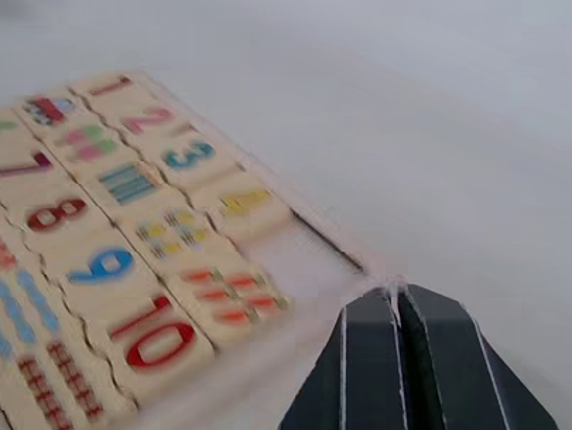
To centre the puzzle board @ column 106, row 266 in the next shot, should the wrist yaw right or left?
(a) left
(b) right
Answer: a
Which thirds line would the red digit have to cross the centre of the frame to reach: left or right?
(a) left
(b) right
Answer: b
